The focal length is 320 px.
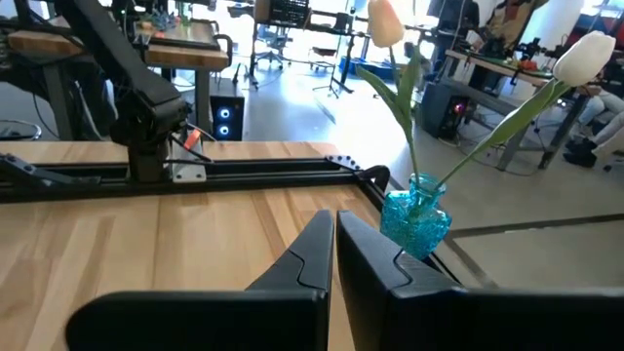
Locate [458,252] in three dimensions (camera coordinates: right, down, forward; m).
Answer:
(0.844, 0.454, 1.795)

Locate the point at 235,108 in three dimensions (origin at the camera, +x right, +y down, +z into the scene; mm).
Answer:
(-477, -405, 2028)

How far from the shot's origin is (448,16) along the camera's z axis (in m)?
3.392

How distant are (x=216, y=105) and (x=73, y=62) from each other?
0.778m

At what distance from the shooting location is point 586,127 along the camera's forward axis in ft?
11.484

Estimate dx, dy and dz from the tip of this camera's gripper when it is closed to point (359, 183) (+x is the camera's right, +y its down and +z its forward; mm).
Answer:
(82, 4, 495)

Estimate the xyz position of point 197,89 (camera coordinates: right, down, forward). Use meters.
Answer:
(-0.533, -0.392, 1.498)

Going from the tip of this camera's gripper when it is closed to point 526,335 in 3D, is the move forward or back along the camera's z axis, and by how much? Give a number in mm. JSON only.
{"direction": "back", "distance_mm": 73}

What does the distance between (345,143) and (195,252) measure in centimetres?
254.6

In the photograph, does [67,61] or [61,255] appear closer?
[61,255]

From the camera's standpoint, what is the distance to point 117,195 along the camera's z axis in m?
0.467

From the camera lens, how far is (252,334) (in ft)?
0.114

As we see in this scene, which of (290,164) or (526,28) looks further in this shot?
(526,28)

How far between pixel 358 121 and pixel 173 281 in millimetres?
3220

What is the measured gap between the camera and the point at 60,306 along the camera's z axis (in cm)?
31.2

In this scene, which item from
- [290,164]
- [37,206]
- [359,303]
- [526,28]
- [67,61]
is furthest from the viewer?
[526,28]

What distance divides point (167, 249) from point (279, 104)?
3202 millimetres

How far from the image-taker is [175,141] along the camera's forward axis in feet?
1.685

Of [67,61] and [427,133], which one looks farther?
[427,133]

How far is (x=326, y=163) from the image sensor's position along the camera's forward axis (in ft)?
2.057

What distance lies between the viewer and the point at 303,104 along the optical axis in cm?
362.7

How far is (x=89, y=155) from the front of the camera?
54.6 centimetres

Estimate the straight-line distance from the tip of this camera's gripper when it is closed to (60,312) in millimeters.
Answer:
344

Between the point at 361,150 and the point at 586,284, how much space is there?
1.722m

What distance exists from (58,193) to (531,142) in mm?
3731

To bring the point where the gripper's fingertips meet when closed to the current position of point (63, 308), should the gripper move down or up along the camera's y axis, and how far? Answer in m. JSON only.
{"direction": "down", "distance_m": 0.117}

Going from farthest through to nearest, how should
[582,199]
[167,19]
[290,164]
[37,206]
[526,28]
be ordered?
[526,28]
[582,199]
[167,19]
[290,164]
[37,206]
